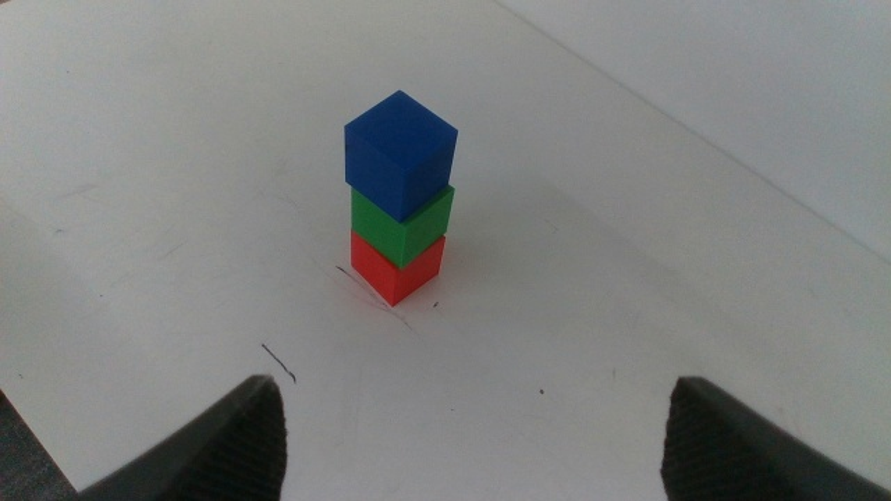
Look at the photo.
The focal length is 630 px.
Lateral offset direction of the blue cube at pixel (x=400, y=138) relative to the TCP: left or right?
left
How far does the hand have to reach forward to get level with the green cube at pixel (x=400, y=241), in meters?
0.295 meters
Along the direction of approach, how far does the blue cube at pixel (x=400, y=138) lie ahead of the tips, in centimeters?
27.3 centimeters
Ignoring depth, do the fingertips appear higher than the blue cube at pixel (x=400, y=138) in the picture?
no
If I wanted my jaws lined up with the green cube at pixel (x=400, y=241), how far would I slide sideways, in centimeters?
left: 3.6 centimeters
